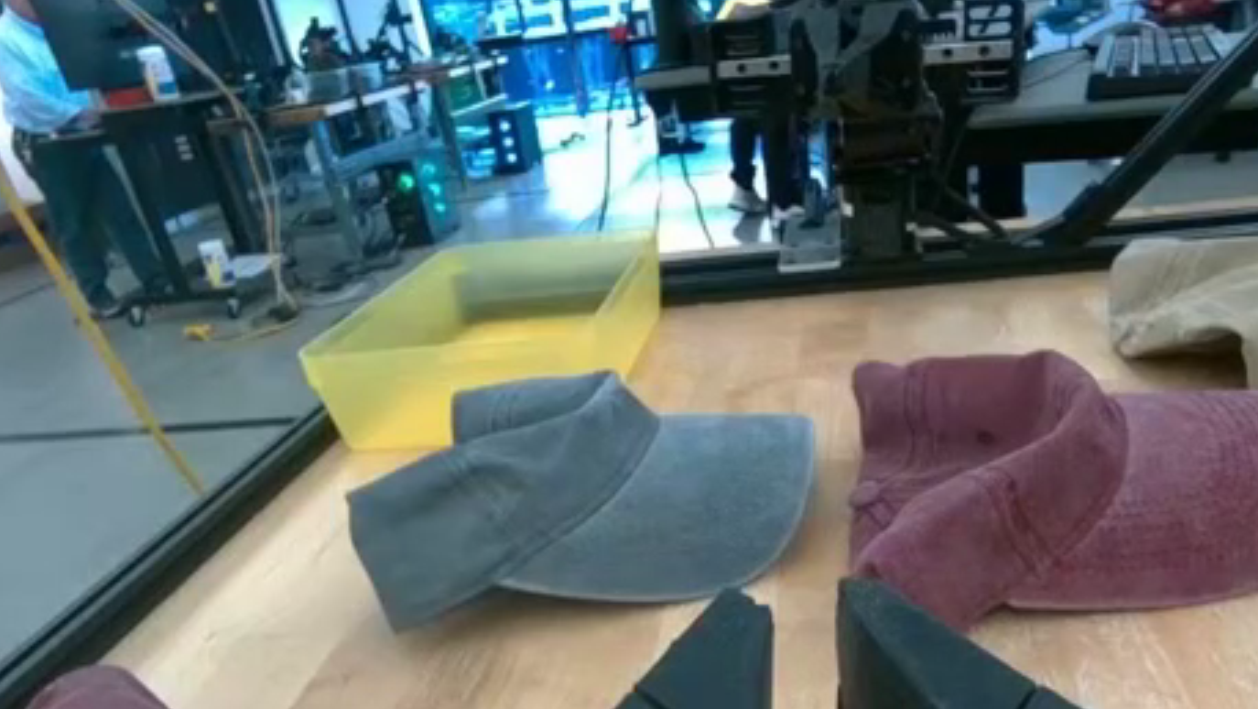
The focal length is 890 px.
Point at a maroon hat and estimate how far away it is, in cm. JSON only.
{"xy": [1053, 496], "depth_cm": 32.9}
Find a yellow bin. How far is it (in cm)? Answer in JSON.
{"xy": [512, 311], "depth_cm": 75.6}
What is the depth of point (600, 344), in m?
0.539
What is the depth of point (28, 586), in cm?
226.8
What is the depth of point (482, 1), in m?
4.552
